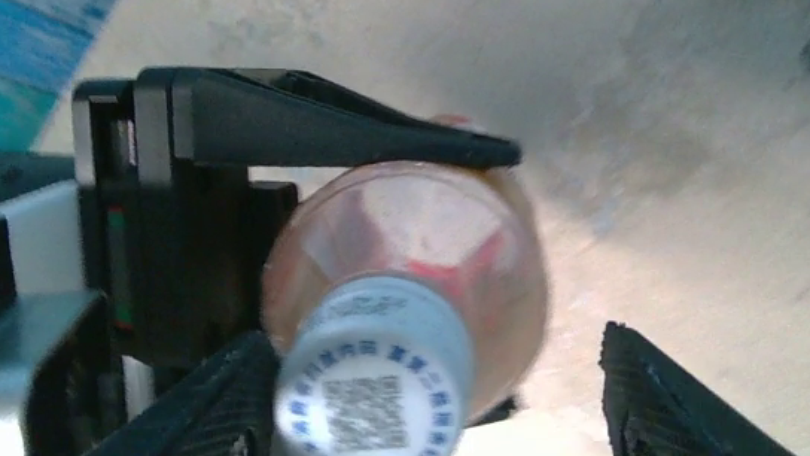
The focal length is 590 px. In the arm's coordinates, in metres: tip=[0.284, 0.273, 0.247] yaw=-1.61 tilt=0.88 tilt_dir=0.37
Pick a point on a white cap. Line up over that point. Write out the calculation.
White cap: pixel (374, 407)
Spot straight below the gripper: (438, 359)
Error right in the image ≈ -0.005 m
Error up in the image ≈ -0.006 m
Image right, in the arm's axes = (cos(yaw), sin(yaw)) = (cos(-1.61), sin(-1.61)) = (-0.039, -0.999)
Image up, in the arm's axes = (-sin(yaw), cos(yaw)) = (0.999, -0.039)
Move = error right * image right + error up * image up = -0.005 * (-0.039, -0.999) + (-0.006) * (0.999, -0.039) = (-0.006, 0.005) m
Goal = tip + move = (0.284, 0.273) + (-0.006, 0.005) = (0.278, 0.278) m
Distance to move = sqrt((-0.006)^2 + 0.005^2) = 0.008 m
Already lined up (within 0.02 m)? 0.008 < 0.02, so yes
